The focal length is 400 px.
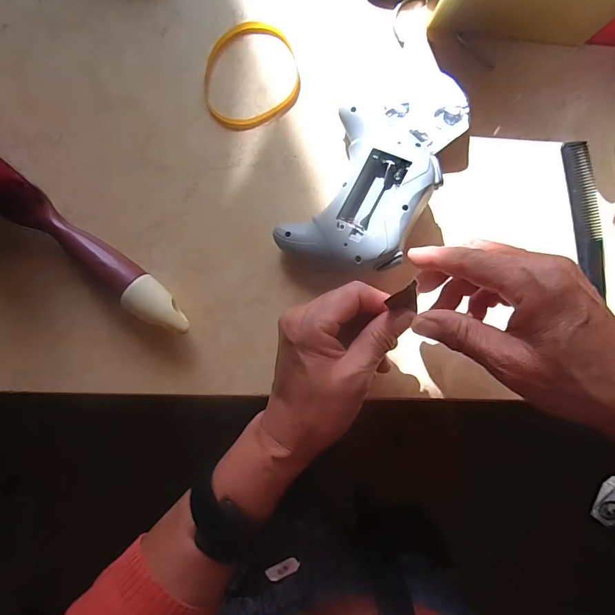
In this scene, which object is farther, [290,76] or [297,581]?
[297,581]

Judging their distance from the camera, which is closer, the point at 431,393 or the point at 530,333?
the point at 530,333

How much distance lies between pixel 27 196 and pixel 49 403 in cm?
84.8

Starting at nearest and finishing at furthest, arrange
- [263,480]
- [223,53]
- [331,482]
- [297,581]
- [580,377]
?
[580,377] < [263,480] < [223,53] < [297,581] < [331,482]

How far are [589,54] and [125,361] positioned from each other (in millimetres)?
470

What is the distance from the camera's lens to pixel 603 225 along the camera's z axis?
0.349m

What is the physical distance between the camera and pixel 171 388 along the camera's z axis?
1.082ft

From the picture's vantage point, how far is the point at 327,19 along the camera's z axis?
335 mm

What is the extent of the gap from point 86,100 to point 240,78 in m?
0.126

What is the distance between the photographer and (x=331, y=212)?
0.304 meters

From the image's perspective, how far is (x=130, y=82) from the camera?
1.078 feet

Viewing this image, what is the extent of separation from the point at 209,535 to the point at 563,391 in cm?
22.6

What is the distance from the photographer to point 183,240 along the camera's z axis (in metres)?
0.333

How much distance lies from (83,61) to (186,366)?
10.29 inches

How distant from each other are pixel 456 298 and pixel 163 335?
0.232 meters

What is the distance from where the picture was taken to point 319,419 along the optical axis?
25.6 cm

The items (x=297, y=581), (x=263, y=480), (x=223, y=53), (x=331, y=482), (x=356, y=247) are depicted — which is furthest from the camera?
(x=331, y=482)

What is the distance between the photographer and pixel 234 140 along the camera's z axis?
0.333 meters

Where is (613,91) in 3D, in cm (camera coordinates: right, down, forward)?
(26.7, -18.8, 35.0)

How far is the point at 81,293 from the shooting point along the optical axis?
0.328 m

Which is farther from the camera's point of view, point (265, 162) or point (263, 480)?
point (265, 162)

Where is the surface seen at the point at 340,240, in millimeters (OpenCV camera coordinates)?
(25, -49, 298)

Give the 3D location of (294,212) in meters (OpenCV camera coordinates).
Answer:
(-0.011, -0.079, 0.335)
